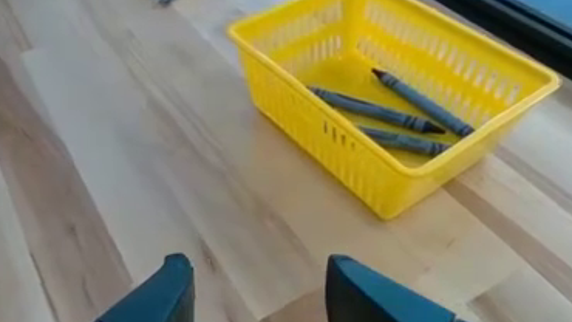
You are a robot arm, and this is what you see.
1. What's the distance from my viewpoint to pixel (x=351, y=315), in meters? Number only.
0.091
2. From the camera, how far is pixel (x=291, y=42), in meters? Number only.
0.342
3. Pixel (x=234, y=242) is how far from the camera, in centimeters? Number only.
27.2
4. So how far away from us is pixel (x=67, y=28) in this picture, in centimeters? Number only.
41.2
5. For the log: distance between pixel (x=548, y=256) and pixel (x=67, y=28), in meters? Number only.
0.384
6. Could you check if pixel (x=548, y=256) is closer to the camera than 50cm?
yes
